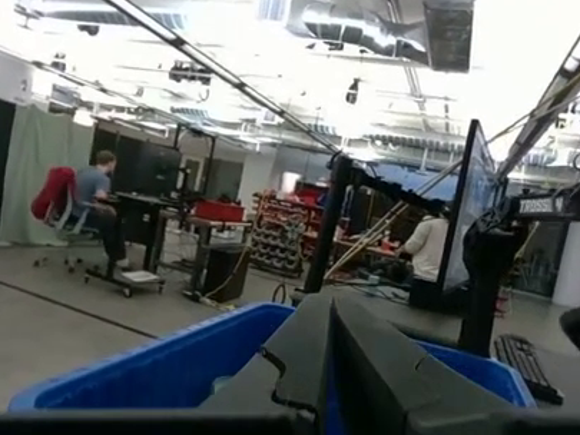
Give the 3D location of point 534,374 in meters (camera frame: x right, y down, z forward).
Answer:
(0.567, 0.363, 1.056)

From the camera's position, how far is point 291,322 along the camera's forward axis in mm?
88

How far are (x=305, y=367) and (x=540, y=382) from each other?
1137mm

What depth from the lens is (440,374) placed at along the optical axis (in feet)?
0.217

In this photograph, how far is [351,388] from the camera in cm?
8.3

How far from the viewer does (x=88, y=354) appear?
3.110 metres

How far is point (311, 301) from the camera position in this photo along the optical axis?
10.1 cm

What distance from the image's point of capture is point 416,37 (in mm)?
4165

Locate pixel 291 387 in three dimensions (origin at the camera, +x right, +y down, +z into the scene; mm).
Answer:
(0, 23, 62)

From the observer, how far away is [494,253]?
0.765m

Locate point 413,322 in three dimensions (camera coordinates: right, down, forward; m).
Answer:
(0.318, 0.273, 1.191)

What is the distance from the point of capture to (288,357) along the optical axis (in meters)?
0.072

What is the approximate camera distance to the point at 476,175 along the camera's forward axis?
3.899ft
